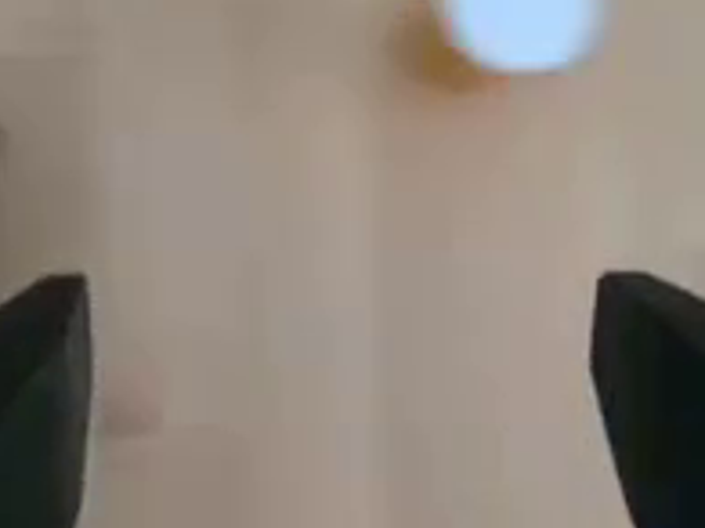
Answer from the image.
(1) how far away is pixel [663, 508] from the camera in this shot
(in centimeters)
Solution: roughly 10 centimeters
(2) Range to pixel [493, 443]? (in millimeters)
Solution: roughly 418 millimeters
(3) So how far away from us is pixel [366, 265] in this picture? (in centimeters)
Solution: roughly 41 centimeters
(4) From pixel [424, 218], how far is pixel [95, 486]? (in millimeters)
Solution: roughly 145 millimeters
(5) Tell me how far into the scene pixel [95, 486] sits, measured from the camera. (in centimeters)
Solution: roughly 39 centimeters
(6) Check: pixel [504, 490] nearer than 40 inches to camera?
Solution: yes
